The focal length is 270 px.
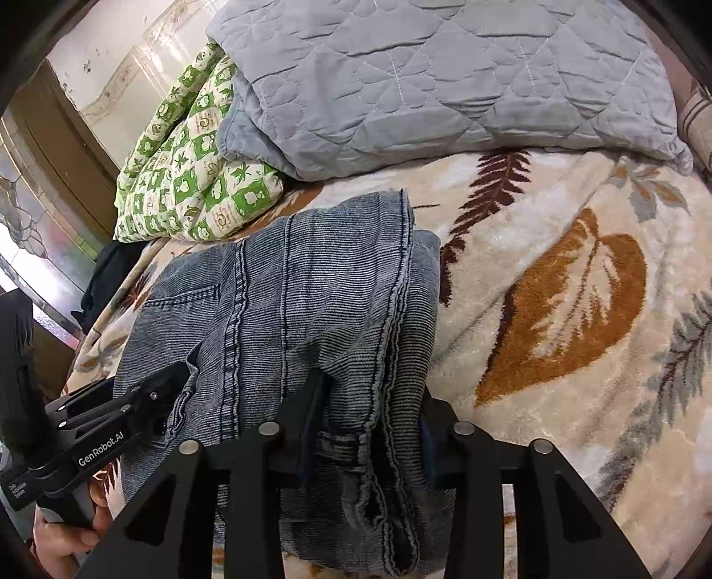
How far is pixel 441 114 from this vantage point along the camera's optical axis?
0.674ft

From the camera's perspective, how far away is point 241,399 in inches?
4.61

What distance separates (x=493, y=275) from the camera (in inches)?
6.33

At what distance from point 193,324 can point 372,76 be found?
270mm

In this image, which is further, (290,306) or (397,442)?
(290,306)

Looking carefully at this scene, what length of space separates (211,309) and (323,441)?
12.8cm

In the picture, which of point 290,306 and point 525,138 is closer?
point 290,306

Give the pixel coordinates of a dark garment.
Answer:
(107, 281)

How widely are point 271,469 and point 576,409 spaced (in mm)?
145

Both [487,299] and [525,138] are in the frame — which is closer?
[487,299]

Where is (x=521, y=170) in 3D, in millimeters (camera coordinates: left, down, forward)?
(-156, -132, 210)

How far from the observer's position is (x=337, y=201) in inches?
10.85

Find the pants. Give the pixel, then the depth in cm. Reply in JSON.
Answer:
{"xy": [321, 285], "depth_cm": 13.1}

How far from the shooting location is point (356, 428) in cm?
8.7

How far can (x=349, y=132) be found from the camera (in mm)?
232

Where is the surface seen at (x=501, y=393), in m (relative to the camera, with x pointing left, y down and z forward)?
(-0.073, 0.046, 0.125)

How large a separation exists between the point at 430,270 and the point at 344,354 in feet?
0.184

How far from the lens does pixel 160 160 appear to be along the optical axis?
0.310 meters

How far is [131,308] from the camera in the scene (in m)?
0.316
